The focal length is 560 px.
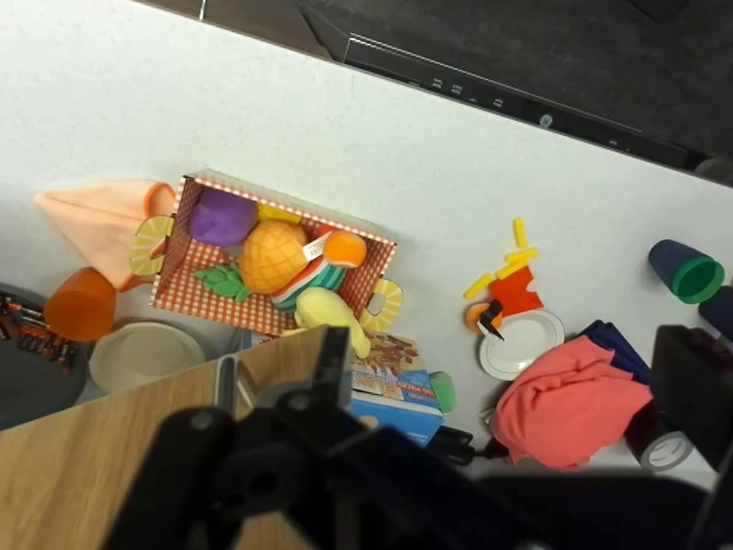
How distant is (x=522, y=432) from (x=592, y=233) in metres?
0.375

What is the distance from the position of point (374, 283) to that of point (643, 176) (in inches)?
17.51

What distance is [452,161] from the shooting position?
30.09 inches

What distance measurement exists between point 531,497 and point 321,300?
62.0cm

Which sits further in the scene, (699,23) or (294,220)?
(699,23)

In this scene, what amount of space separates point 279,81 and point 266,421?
62.6 centimetres

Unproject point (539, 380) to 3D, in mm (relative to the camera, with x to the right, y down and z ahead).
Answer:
(305, 186, 974)

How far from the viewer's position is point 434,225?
810 mm

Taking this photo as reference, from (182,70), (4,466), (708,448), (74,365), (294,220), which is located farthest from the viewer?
(74,365)

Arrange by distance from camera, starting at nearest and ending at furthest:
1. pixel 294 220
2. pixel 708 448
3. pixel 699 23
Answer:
pixel 708 448 → pixel 294 220 → pixel 699 23

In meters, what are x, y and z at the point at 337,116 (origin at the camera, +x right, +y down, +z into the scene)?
(-0.037, -0.200, 0.710)

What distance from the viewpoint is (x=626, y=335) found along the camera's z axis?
0.991 meters

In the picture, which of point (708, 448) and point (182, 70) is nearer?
point (708, 448)

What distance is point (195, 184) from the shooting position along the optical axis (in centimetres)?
66.4

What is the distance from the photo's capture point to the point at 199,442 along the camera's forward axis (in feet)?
0.333

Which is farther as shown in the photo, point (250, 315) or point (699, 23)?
point (699, 23)

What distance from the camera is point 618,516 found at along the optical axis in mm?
86

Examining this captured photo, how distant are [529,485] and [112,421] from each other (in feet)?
0.639

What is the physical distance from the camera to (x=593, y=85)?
1640 mm

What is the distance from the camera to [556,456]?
104.3cm

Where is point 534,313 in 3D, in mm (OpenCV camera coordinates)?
(275, 63, 905)

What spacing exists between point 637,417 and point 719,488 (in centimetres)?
115.8

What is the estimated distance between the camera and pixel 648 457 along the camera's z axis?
3.502 ft
